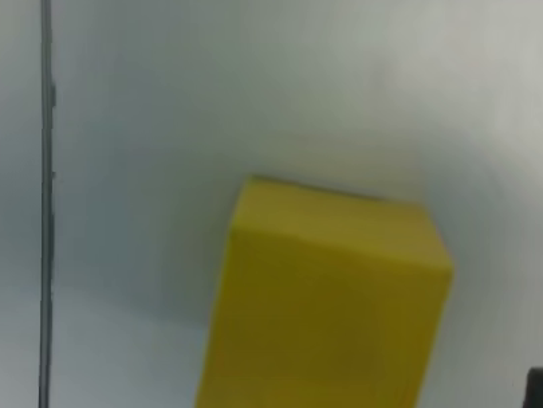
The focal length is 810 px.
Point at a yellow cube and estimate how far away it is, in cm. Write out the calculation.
Position in the image: (326, 322)
Edges: (219, 290), (433, 339)
Apparent span = sqrt((433 - 219)**2 + (339 - 290)**2) = 220 px
True span ~ 4.0 cm
Distance = focal length * true span / apparent span = 810 * 4.0 / 220 = 14.7 cm
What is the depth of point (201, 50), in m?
0.177
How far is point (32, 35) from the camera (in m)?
0.181
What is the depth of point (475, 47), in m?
0.169
